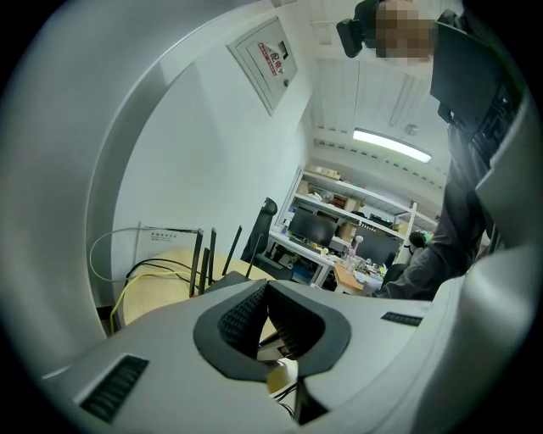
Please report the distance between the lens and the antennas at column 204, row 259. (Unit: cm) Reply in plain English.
The estimated depth of the antennas at column 204, row 259 from the camera is 20cm.

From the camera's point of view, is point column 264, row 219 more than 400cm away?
No.

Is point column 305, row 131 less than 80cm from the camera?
No.

